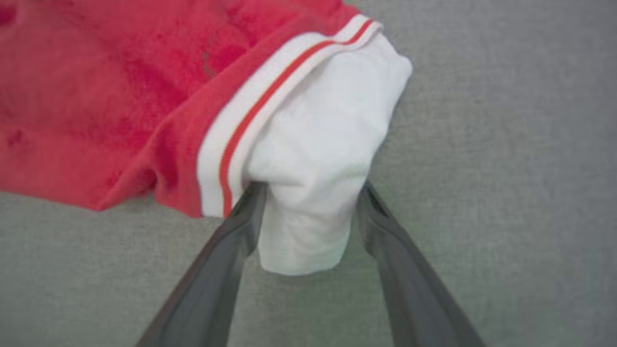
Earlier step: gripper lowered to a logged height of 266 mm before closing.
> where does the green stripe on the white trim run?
The stripe isn't green, it's red, and it runs along the length of the white trim.
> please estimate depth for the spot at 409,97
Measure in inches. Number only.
5.2
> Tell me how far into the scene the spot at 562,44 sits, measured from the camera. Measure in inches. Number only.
4.8
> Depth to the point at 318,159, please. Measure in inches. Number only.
3.7
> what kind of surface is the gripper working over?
It's a plain grey surface.
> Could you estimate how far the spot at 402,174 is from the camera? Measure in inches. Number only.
5.0
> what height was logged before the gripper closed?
The logged height was 266 mm.
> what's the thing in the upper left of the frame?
red cloth
